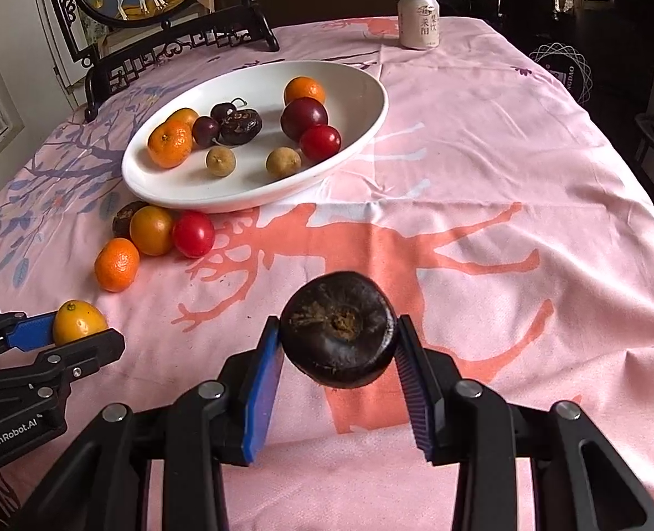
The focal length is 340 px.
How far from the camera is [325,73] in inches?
13.21

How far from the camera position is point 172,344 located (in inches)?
7.36

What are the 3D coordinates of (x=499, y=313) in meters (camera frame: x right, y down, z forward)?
(0.093, 0.027, 0.166)

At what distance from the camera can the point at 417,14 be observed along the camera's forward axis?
0.385 m

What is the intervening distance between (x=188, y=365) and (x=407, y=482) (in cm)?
13.1

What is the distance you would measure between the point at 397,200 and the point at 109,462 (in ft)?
0.723

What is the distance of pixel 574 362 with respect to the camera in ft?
0.448

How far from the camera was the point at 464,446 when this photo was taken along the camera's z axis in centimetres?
6.5

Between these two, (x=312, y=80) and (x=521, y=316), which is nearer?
(x=521, y=316)

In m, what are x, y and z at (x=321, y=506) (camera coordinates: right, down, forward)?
(-0.004, 0.105, 0.121)

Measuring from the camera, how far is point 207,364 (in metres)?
0.177

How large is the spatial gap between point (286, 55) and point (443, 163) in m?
0.375

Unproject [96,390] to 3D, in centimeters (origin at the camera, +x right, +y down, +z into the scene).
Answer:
(-14.5, 8.1, 16.9)

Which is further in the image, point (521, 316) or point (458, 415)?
point (521, 316)

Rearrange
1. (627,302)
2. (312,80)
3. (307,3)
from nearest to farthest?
(627,302) < (312,80) < (307,3)

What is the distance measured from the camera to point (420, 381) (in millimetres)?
85

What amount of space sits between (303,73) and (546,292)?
1.112ft

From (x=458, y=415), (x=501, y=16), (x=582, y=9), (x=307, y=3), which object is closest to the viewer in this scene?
(x=458, y=415)

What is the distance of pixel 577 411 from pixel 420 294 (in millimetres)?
125

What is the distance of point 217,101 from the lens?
353 mm

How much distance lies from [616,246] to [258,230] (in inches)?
9.93

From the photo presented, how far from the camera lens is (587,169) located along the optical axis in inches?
8.41
